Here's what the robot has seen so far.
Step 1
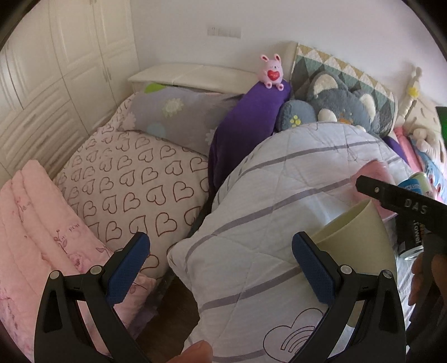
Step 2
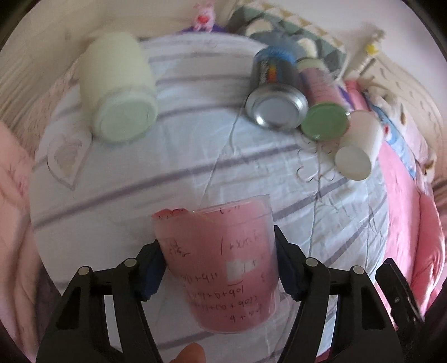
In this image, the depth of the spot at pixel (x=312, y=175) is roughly 16.9 cm.
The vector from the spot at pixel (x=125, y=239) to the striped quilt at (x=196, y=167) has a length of 8.1 cm.
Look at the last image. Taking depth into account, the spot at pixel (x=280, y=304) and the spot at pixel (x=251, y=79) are 22.3 cm apart.
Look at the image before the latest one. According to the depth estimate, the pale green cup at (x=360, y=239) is 8.2 cm from the camera.
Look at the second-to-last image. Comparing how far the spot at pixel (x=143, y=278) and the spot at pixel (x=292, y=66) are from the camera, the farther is the spot at pixel (x=292, y=66).
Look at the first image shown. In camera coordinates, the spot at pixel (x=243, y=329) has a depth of 10.3 cm.
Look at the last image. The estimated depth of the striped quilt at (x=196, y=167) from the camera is 14.3 cm.
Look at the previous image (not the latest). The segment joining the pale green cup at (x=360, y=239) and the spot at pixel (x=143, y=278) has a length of 51.0 cm.
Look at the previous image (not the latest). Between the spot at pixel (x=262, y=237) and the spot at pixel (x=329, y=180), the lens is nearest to the spot at pixel (x=262, y=237).
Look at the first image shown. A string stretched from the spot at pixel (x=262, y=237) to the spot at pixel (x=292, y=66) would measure 91.4 cm.
